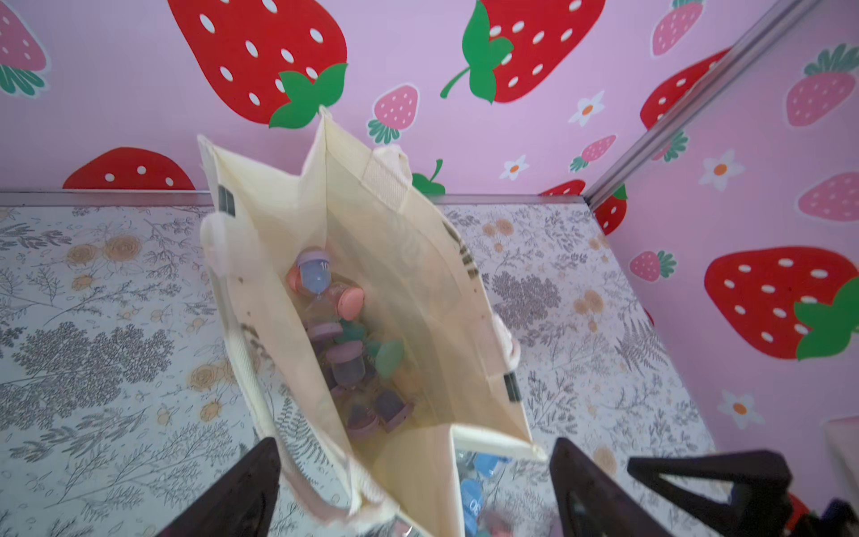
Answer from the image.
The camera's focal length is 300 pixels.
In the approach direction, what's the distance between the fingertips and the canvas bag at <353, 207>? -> It's 22.3 cm.
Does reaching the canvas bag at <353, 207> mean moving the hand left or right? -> Easy: left.
